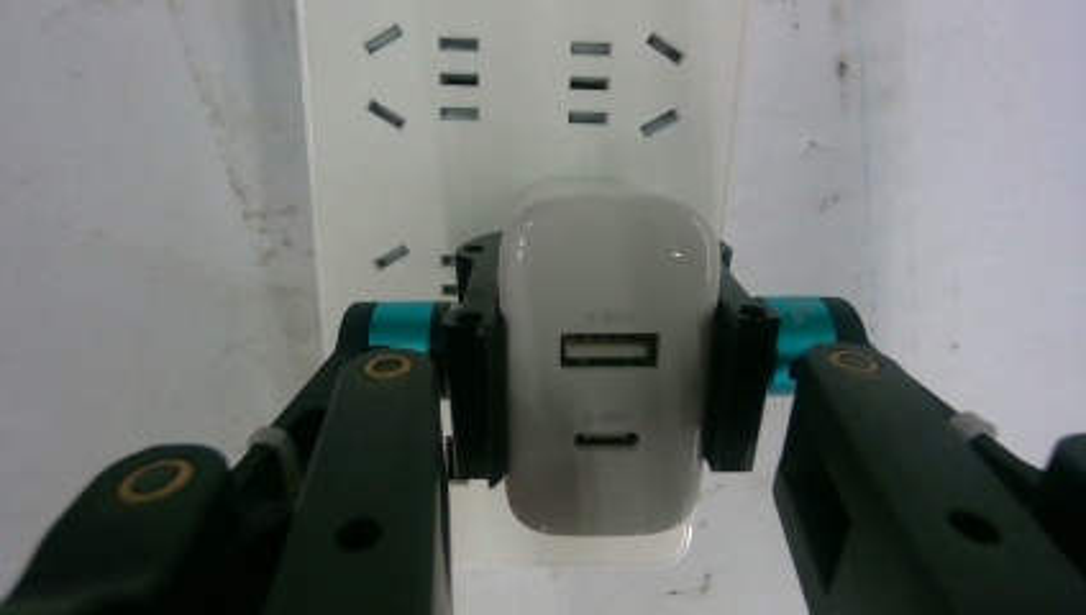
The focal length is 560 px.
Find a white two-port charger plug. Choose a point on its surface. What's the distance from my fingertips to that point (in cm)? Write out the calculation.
Where the fingertips would meet: at (585, 349), depth ~ 11.2 cm
White two-port charger plug: at (608, 270), depth ~ 8.7 cm
Ahead = object depth - fingertip depth = 8.7 - 11.2 = -2.5 cm
Right of the fingertips ~ 0.2 cm
Down from the fingertips ~ -1.4 cm
Distance = sqrt(ahead**2 + right**2 + down**2) = sqrt((-2.5)**2 + 0.2**2 + (-1.4)**2) = 2.9 cm
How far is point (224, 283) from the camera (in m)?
0.144
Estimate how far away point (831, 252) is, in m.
0.145
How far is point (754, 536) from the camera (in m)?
0.168
